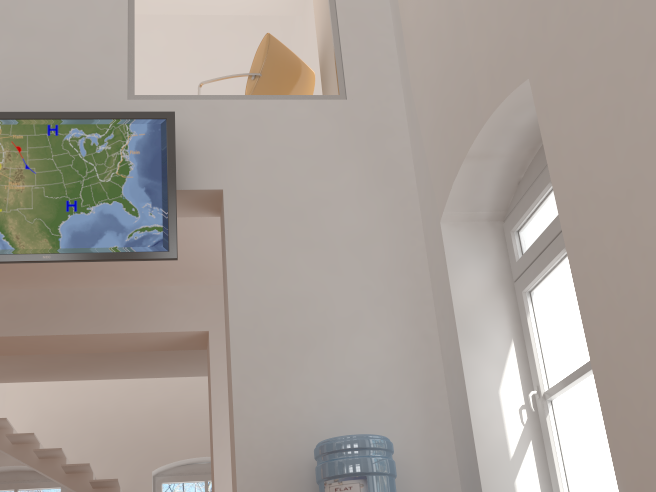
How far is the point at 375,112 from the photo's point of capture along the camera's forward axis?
210 inches

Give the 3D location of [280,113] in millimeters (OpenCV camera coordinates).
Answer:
(-282, -784, 5239)

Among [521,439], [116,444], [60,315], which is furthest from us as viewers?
[116,444]

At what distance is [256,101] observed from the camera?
5249 millimetres

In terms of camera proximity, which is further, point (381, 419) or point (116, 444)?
point (116, 444)

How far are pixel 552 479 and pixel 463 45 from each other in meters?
2.09

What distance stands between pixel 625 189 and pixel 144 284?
500 cm

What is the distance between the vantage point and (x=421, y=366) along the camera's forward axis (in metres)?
4.72

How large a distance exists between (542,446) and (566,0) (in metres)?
2.14

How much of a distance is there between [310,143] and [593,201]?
2.38 meters

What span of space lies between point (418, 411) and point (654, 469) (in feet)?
6.47

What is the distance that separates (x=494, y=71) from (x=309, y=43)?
185 centimetres

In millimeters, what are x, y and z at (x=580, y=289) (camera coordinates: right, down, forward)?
(879, 152, 3172)

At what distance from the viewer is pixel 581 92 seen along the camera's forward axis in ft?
10.3

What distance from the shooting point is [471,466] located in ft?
14.2

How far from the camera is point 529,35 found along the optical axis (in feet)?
11.7

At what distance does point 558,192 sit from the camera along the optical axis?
10.9 ft

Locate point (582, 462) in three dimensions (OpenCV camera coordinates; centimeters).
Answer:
(121, 103, 432)

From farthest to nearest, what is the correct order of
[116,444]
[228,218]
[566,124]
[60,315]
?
[116,444] → [60,315] → [228,218] → [566,124]

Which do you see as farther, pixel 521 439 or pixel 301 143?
pixel 301 143

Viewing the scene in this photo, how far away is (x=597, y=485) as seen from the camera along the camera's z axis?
4285 millimetres

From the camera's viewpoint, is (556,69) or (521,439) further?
(521,439)

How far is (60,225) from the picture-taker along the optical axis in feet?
15.1
